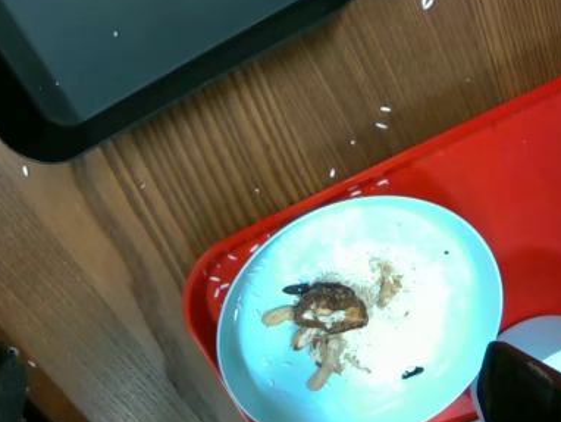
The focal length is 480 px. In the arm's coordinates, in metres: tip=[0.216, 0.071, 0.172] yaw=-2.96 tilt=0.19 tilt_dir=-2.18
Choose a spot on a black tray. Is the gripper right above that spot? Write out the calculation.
Black tray: at (24, 108)
Where the gripper would land: (208, 152)
Offset right in the image ≈ -0.093 m
Offset up in the image ≈ 0.028 m
Image right, in the arm's axes = (cos(yaw), sin(yaw)) = (cos(-2.96), sin(-2.96)) = (-0.984, -0.181)
Image up, in the arm's axes = (-sin(yaw), cos(yaw)) = (0.181, -0.984)
Move = offset right × image right + offset up × image up = -0.093 × (-0.984, -0.181) + 0.028 × (0.181, -0.984) = (0.097, -0.011) m
Goal = tip + move = (0.216, 0.071) + (0.097, -0.011) = (0.313, 0.060) m
Distance to move = √(0.097² + (-0.011)²) = 0.098 m
Lined up (within 0.02 m)? 0.098 ≥ 0.02, so no
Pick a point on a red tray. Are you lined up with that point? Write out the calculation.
Red tray: at (560, 168)
Where the gripper would land: (208, 152)
Offset right in the image ≈ 0.223 m
Offset up in the image ≈ -0.015 m
Image right, in the arm's axes = (cos(yaw), sin(yaw)) = (cos(-2.96), sin(-2.96)) = (-0.984, -0.181)
Image up, in the arm's axes = (-sin(yaw), cos(yaw)) = (0.181, -0.984)
Move = offset right × image right + offset up × image up = 0.223 × (-0.984, -0.181) + (-0.015) × (0.181, -0.984) = (-0.222, -0.026) m
Goal = tip + move = (0.216, 0.071) + (-0.222, -0.026) = (-0.006, 0.045) m
Distance to move = √((-0.222)² + (-0.026)²) = 0.224 m
Lined up (within 0.02 m)? 0.224 ≥ 0.02, so no
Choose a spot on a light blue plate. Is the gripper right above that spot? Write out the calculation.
Light blue plate: at (354, 415)
Where the gripper would land: (208, 152)
Offset right in the image ≈ 0.099 m
Offset up in the image ≈ -0.189 m
Image right, in the arm's axes = (cos(yaw), sin(yaw)) = (cos(-2.96), sin(-2.96)) = (-0.984, -0.181)
Image up, in the arm's axes = (-sin(yaw), cos(yaw)) = (0.181, -0.984)
Move = offset right × image right + offset up × image up = 0.099 × (-0.984, -0.181) + (-0.189) × (0.181, -0.984) = (-0.132, 0.168) m
Goal = tip + move = (0.216, 0.071) + (-0.132, 0.168) = (0.084, 0.239) m
Distance to move = √((-0.132)² + 0.168²) = 0.214 m
Lined up (within 0.02 m)? 0.214 ≥ 0.02, so no
